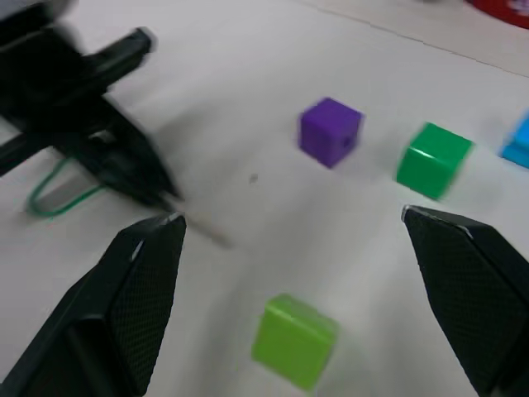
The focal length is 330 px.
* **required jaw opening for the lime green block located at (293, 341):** 3.0 cm.
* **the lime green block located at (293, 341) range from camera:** 12.6 cm.
